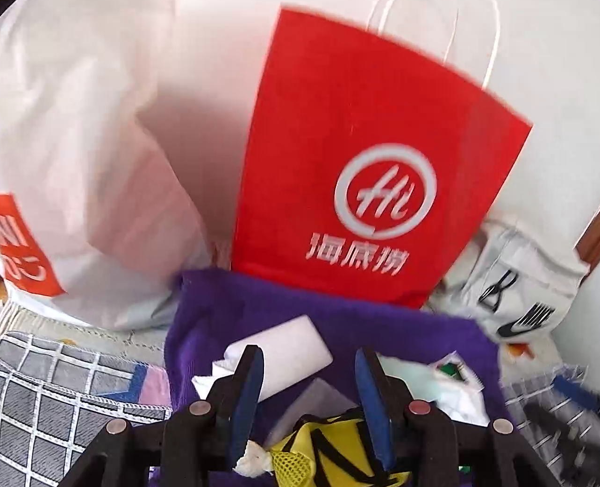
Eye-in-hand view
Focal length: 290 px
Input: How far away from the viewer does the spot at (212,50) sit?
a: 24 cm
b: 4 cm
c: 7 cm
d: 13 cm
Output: a: 24 cm
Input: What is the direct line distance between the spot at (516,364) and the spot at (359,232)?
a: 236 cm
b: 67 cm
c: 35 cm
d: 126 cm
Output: c: 35 cm
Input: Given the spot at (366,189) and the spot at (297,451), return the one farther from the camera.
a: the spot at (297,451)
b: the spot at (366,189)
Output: b: the spot at (366,189)
